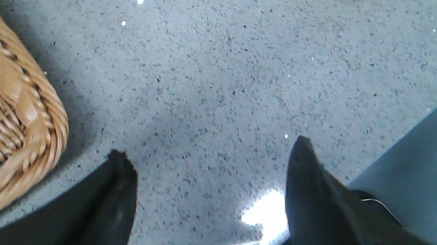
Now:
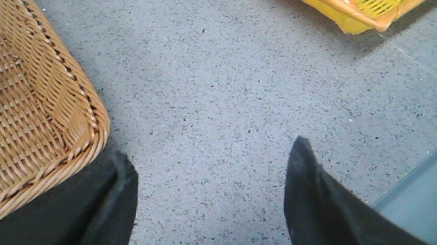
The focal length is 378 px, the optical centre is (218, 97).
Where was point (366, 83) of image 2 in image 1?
[369, 25]
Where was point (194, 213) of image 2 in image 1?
[177, 190]
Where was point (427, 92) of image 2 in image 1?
[436, 35]
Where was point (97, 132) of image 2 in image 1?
[53, 131]
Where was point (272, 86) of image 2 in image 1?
[260, 33]
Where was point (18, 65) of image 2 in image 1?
out of view
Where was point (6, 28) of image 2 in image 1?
out of view
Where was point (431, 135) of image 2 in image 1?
[435, 90]
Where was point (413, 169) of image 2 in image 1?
[410, 131]
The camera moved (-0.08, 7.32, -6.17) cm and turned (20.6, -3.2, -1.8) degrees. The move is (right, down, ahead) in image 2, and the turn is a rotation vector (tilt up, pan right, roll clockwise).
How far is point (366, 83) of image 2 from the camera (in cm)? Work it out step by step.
Match in image 1: (369, 25)
Lens distortion: small
With the camera's turn undone = (369, 25) rotated by (-20.6, 3.2, 1.8) degrees = (394, 168)
Disparity in y = 168 - 83 = 85 px
Pixels from centre = 168 - 97 = 71 px
Depth = (focal length × move down - pixels from centre × move ahead) / disparity = (378 × 7.32 - 71 × (-6.17)) / 85 = (2766.96 - (-438.07)) / 85 = 3205.03 / 85 = 37.7 cm
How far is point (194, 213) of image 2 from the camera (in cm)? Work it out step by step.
Match in image 1: (177, 190)
Lens distortion: small
With the camera's turn undone = (177, 190) rotated by (-20.6, 3.2, 1.8) degrees = (187, 354)
Disparity in y = 354 - 213 = 141 px
Pixels from centre = 354 - 97 = 257 px
Depth = (focal length × move down - pixels from centre × move ahead) / disparity = (378 × 7.32 - 257 × (-6.17)) / 141 = (2766.96 - (-1585.69)) / 141 = 4352.65 / 141 = 30.9 cm
